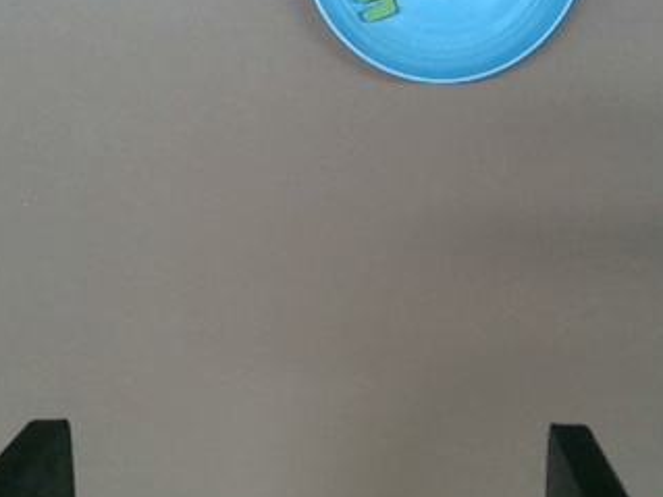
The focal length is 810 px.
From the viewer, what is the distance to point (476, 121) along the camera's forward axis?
0.596 m

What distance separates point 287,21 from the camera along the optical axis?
1.909ft

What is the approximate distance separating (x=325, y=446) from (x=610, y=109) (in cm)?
35.1

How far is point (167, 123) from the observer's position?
0.608 metres

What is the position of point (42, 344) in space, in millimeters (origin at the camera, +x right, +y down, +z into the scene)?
(-231, 75, 666)

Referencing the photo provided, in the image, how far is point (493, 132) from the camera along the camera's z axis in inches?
23.52

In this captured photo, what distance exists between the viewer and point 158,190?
0.624 metres

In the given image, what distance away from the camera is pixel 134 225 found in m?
0.633

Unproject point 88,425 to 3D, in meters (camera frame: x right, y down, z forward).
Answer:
(-0.199, 0.143, 0.685)

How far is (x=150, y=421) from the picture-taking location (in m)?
0.680

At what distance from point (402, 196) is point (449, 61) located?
11.0cm

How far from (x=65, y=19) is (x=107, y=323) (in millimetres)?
239

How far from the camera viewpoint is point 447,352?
25.56 inches

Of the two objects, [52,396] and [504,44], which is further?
[52,396]

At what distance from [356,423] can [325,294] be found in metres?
0.112

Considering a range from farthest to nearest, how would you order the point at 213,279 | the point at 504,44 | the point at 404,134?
the point at 213,279
the point at 404,134
the point at 504,44

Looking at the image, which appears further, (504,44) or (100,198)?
(100,198)

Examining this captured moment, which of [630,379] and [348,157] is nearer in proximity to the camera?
[348,157]

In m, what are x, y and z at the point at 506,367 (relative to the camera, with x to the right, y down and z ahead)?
(0.140, 0.093, 0.650)

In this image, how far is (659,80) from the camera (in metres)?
0.580

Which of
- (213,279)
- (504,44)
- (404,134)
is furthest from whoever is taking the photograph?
(213,279)

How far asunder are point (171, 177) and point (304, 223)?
0.108 metres

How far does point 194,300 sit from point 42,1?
0.835 ft
